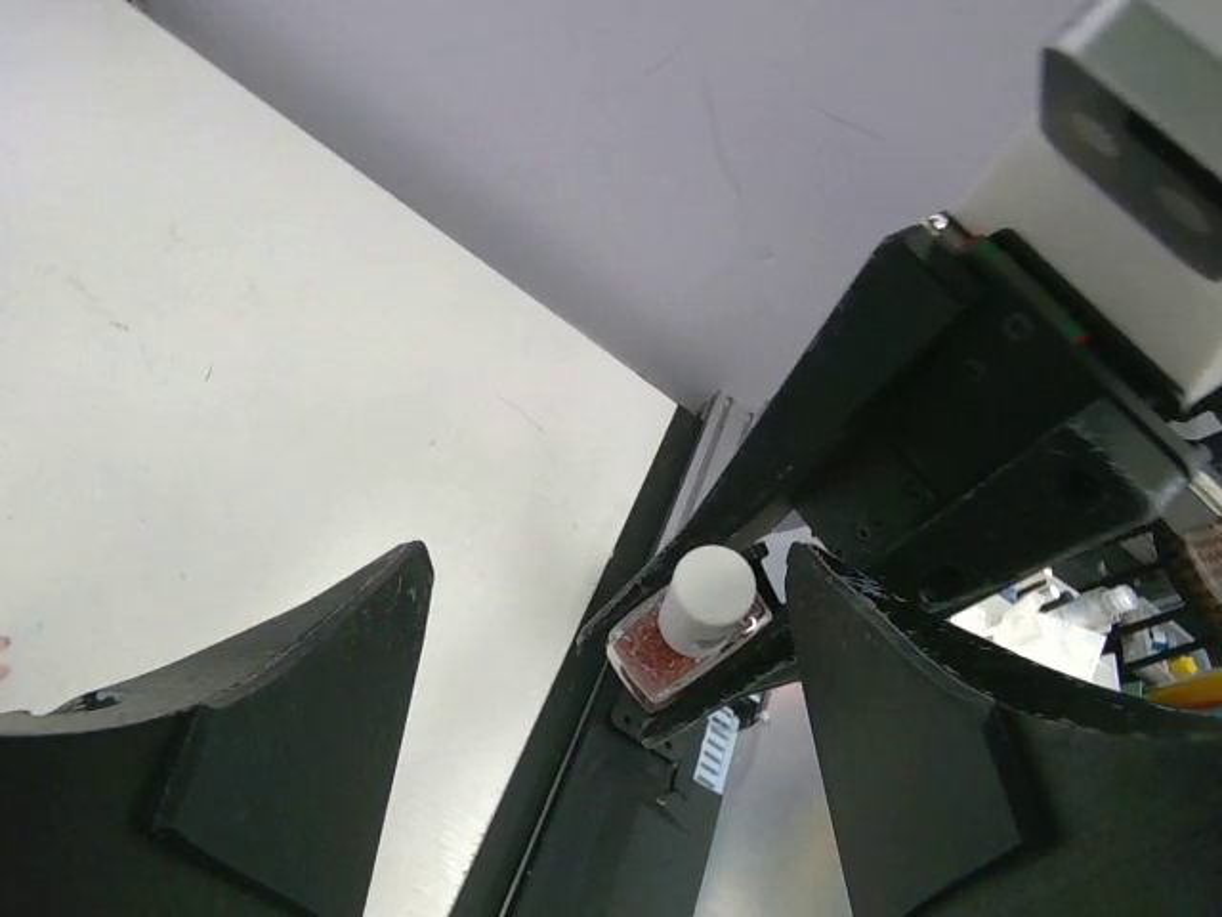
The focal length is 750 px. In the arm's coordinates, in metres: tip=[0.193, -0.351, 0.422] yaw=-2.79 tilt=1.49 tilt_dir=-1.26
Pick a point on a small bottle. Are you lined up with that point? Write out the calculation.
Small bottle: at (694, 621)
Where the gripper would land if lowered straight down: (287, 832)
Error right in the image: about 0.018 m
Error up in the image: about -0.012 m (as if seen from straight overhead; perspective puts the point's pixel above the landing spot)
Image right, in the arm's axes = (cos(yaw), sin(yaw)) = (cos(-2.79), sin(-2.79)) = (-0.939, -0.344)
Image up, in the arm's axes = (-sin(yaw), cos(yaw)) = (0.344, -0.939)
Move = error right * image right + error up * image up = 0.018 * (-0.939, -0.344) + (-0.012) * (0.344, -0.939) = (-0.021, 0.005) m
Target = tip + move = (0.193, -0.351) + (-0.021, 0.005) = (0.172, -0.346) m
Distance to move = sqrt((-0.021)^2 + 0.005^2) = 0.022 m
Lined up (within 0.02 m)? 0.022 >= 0.02, so no
